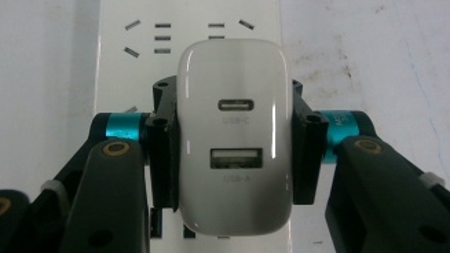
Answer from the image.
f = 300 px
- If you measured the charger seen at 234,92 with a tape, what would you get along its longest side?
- 59 mm
